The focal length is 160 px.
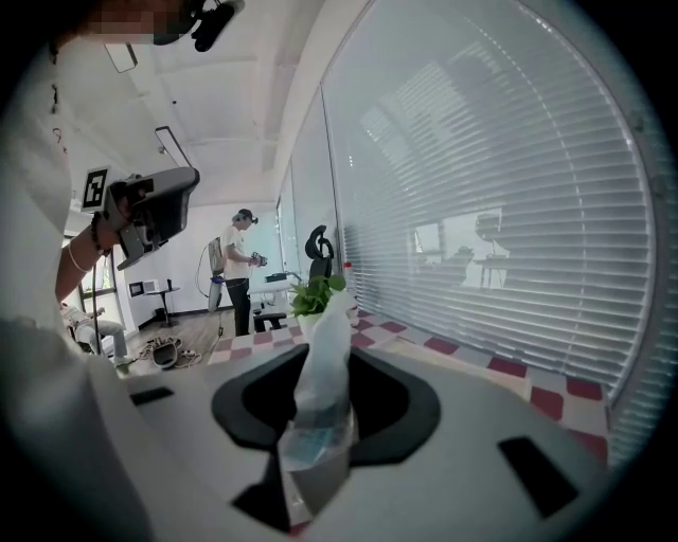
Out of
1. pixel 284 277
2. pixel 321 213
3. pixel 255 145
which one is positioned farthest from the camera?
pixel 255 145

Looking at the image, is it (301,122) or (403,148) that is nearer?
(403,148)

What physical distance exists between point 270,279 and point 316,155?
1615 millimetres

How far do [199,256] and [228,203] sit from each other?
141.3 centimetres

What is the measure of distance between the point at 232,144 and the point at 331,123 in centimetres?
270.9

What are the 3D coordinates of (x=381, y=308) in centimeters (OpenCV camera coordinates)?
(22.0, 17.2, 68.8)

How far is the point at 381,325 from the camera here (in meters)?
0.55

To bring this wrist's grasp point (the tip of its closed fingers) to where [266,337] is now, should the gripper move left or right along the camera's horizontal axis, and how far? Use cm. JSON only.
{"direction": "left", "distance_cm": 22.7}

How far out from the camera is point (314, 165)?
1145 millimetres

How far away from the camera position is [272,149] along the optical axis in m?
2.76

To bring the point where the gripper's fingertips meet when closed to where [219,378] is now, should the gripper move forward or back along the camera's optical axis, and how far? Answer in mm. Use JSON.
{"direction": "back", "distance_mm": 49}

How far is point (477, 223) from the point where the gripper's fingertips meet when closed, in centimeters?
43.8

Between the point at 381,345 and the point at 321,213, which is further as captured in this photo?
the point at 321,213

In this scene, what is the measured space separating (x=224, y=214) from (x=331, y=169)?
138.93 inches

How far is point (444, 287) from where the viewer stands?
0.41 m

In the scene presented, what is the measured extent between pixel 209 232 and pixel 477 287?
172.40 inches

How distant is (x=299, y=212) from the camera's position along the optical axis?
5.638 feet

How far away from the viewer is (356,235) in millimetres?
793

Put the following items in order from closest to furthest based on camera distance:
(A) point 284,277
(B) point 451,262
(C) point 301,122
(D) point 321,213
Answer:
(B) point 451,262, (D) point 321,213, (C) point 301,122, (A) point 284,277

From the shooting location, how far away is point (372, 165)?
59.5 cm

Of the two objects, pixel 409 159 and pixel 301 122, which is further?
pixel 301 122

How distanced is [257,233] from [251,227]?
8.57 inches

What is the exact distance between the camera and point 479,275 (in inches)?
12.33

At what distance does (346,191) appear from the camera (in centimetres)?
79.8

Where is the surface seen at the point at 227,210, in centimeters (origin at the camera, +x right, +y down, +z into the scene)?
(-250.0, -142.6, 326.8)

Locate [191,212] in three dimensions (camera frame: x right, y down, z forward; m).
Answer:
(-3.318, -1.361, 2.906)

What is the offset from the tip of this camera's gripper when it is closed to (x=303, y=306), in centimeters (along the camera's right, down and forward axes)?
(-7.7, 5.1, 34.2)
